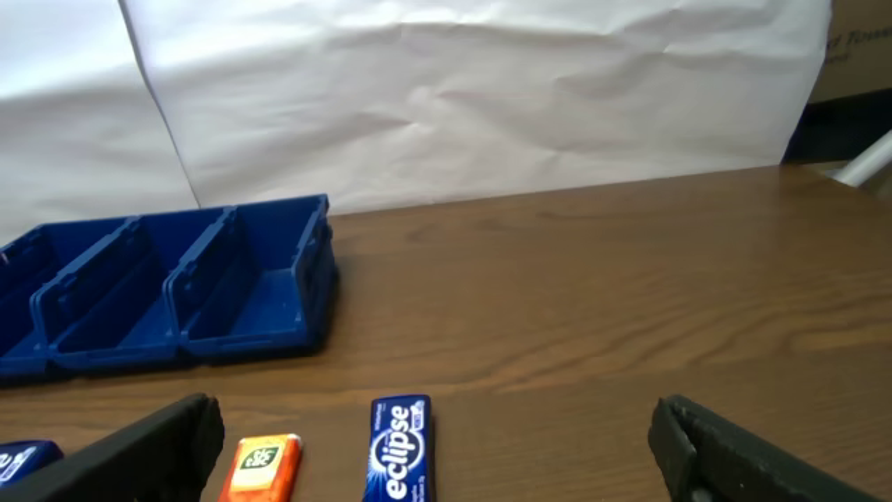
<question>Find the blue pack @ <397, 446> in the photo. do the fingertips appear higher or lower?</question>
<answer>higher</answer>
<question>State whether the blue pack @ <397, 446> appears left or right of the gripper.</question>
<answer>left</answer>
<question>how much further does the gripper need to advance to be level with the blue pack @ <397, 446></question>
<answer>around 0.107 meters</answer>
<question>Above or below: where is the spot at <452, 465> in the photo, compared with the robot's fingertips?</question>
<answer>below</answer>
